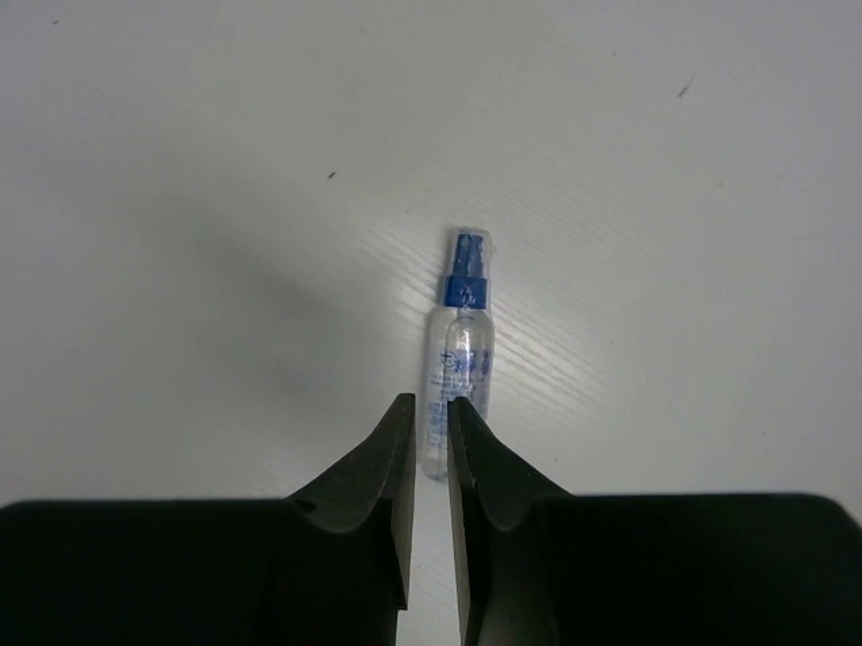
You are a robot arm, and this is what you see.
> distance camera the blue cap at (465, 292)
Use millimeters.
Estimated at 267 mm.
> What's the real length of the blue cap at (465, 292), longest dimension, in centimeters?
I make the blue cap at (465, 292) about 4.0 cm.
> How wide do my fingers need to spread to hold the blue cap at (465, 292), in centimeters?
That'd be about 1.8 cm.
